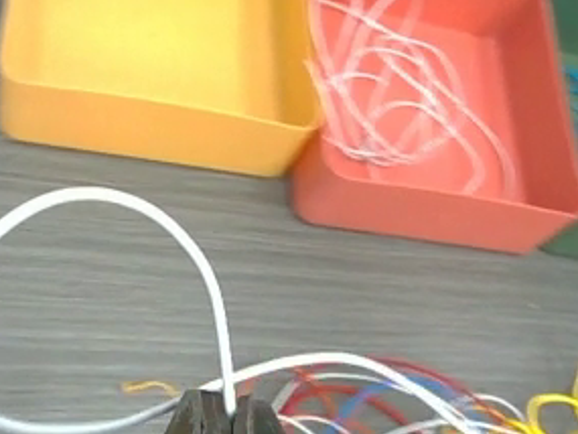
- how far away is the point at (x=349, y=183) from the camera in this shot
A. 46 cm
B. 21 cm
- A
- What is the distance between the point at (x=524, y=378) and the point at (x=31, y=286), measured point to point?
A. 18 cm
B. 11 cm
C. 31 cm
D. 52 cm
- C
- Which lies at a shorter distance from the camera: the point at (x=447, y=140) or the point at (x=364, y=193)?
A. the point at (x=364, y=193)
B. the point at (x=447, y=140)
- A
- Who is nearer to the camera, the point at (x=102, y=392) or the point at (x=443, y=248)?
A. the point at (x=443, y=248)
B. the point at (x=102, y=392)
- B
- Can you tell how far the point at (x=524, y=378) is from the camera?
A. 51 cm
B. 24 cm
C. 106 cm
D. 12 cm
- A
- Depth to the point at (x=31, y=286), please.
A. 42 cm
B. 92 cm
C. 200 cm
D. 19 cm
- A
